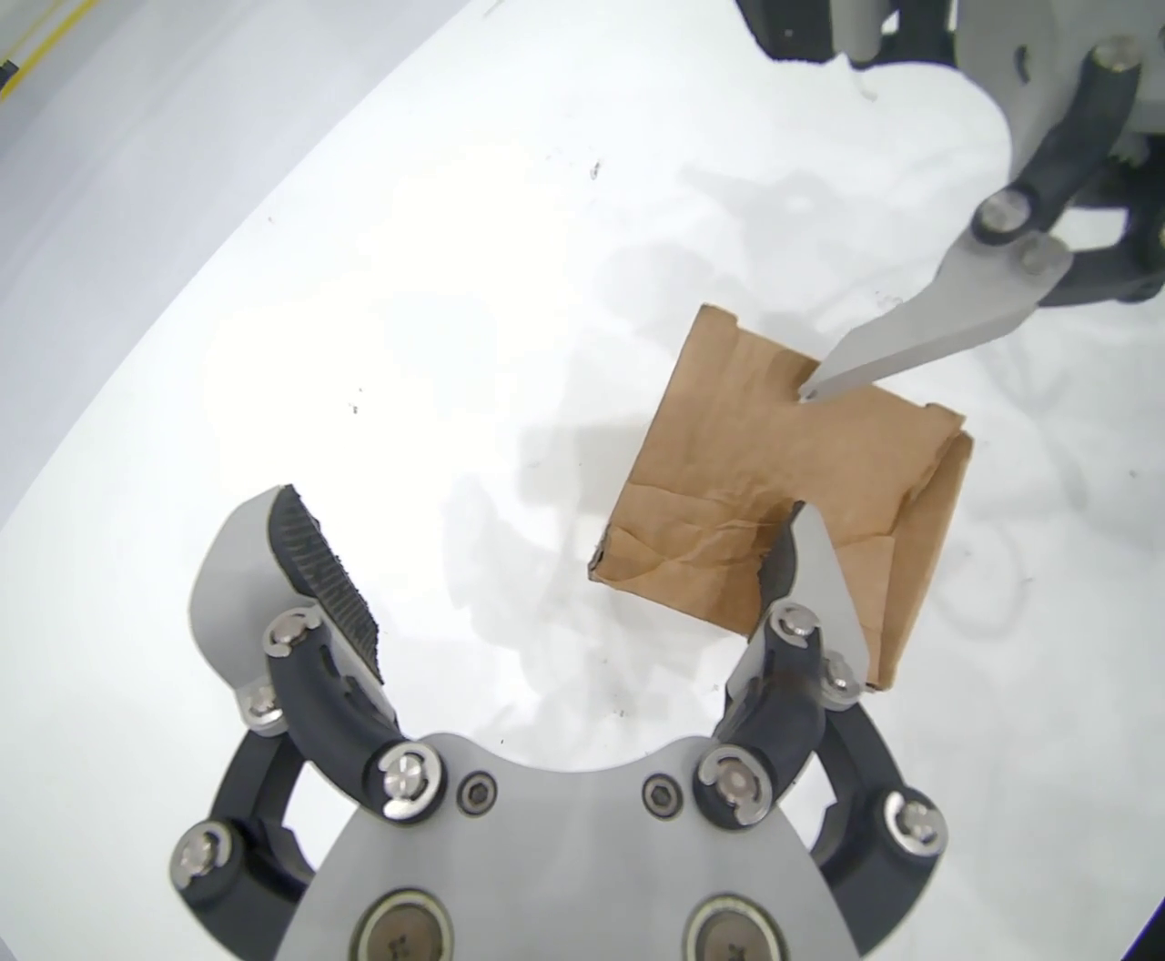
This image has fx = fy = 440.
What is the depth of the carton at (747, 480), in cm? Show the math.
Actual size: about 8.7 cm
Endpoints: (644, 440), (939, 554)
Size in pixels = sqrt((939 - 644)^2 + (554 - 440)^2) = 316 px
Distance = focal length * actual size / size in pixels = 440 * 8.7 / 316 = 12.1 cm
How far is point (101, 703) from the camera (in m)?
0.20
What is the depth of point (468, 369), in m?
0.21
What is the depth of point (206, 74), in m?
1.10
